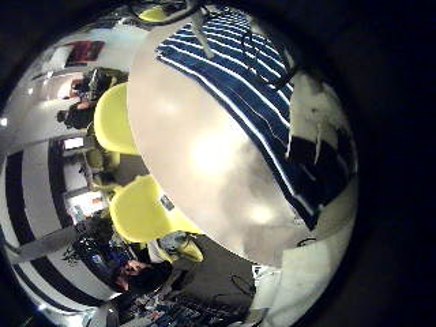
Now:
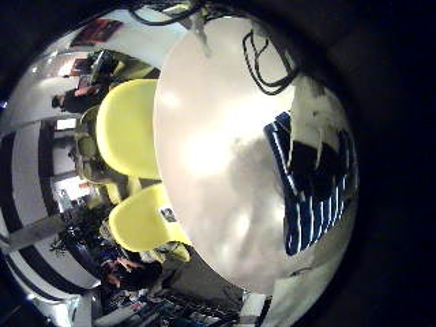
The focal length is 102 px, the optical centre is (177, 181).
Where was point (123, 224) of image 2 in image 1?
[123, 213]
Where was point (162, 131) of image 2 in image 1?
[132, 103]
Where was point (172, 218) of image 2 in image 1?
[171, 205]
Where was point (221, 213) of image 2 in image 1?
[171, 135]
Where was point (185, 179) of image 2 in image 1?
[146, 125]
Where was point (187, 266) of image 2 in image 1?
[199, 267]
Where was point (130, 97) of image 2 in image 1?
[117, 96]
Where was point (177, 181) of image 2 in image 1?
[142, 131]
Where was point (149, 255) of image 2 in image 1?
[157, 254]
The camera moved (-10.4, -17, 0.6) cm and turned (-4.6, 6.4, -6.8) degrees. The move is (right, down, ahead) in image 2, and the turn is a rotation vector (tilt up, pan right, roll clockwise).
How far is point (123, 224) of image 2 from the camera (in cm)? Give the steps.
In image 1: (123, 213)
Lens distortion: too large to triangulate
Depth by eye ≈ 59.1 cm
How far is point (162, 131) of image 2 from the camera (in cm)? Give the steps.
In image 1: (132, 103)
Lens distortion: too large to triangulate
Depth by eye ≈ 21.4 cm
